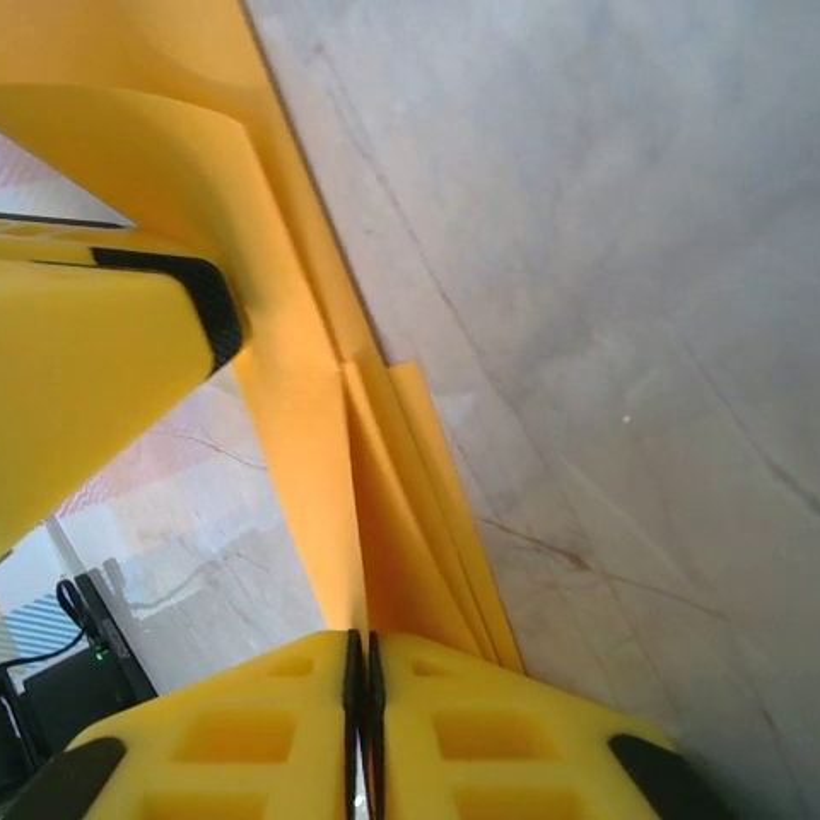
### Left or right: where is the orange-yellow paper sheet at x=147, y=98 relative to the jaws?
left

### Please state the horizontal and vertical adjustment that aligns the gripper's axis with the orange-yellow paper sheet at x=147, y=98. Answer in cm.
left: 2.9; up: 7.1

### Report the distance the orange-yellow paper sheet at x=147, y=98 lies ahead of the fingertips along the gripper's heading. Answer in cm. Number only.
2.9

